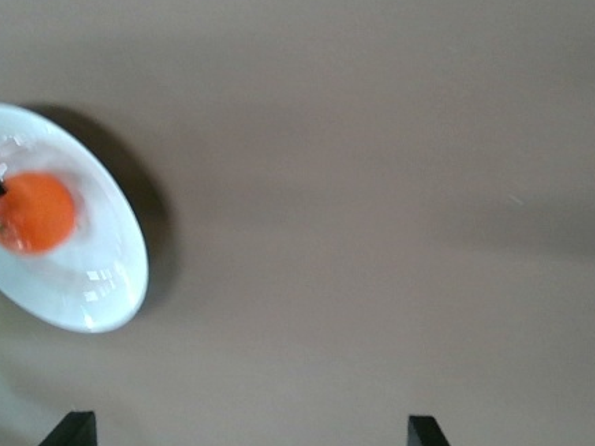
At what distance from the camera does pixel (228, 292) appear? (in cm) 47.4 cm
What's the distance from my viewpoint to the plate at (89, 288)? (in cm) 51.1 cm
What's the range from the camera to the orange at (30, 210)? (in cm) 43.4 cm
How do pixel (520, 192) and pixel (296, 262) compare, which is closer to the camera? pixel (520, 192)
